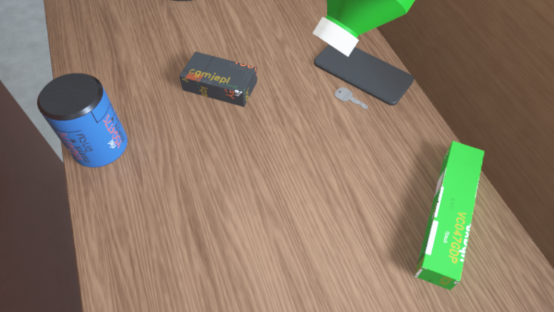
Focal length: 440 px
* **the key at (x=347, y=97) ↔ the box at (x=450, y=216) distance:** 24.2 cm
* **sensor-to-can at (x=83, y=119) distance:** 52.0 cm
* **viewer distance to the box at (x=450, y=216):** 51.7 cm
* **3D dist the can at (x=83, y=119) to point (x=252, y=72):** 24.4 cm
